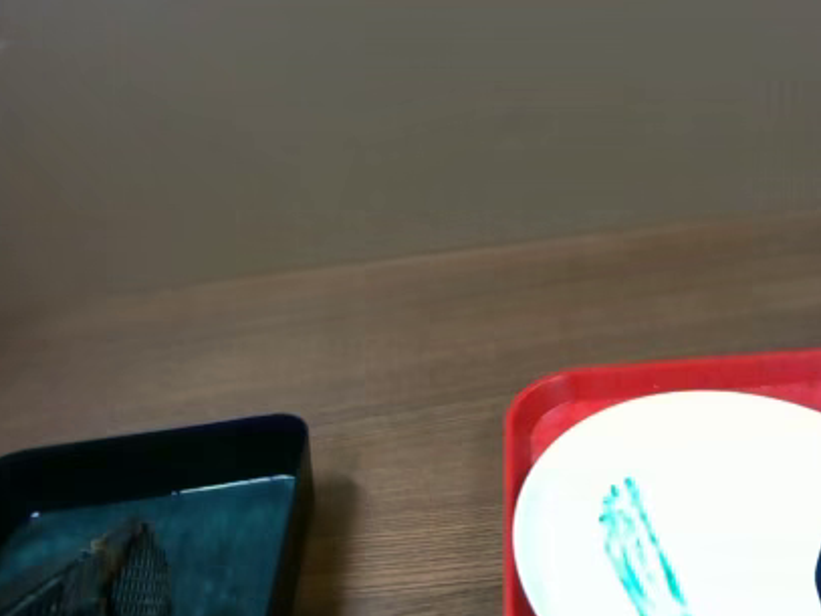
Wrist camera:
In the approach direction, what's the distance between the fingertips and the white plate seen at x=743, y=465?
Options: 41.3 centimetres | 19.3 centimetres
19.3 centimetres
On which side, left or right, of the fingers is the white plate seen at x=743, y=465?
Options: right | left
right
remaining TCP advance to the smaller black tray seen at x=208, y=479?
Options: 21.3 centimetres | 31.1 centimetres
21.3 centimetres
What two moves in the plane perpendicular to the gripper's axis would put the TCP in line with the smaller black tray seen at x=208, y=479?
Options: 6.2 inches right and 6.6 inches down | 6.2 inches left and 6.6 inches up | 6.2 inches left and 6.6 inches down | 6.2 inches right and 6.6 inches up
6.2 inches left and 6.6 inches down
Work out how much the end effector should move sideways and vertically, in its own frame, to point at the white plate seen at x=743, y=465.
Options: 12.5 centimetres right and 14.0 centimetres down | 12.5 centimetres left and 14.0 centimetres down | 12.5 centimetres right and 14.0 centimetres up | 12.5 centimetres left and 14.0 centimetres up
12.5 centimetres right and 14.0 centimetres down
